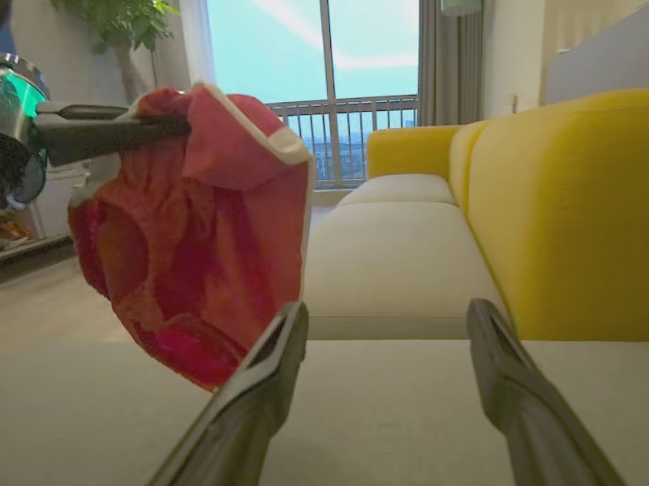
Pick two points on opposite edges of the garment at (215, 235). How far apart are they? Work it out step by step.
True span ≈ 13.6 cm
Edges: (118, 172), (299, 289)
Span in pixels = sqrt((299 - 118)^2 + (289 - 172)^2) = 216 px
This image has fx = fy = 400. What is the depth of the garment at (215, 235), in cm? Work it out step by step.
Depth = focal length * true span / span in pixels = 400 * 13.6 / 216 = 25.2 cm
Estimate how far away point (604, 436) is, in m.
0.334
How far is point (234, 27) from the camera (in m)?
3.899
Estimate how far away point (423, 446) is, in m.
0.329
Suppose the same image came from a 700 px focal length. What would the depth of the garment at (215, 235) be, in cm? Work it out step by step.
Depth = focal length * true span / span in pixels = 700 * 13.6 / 216 = 44.1 cm
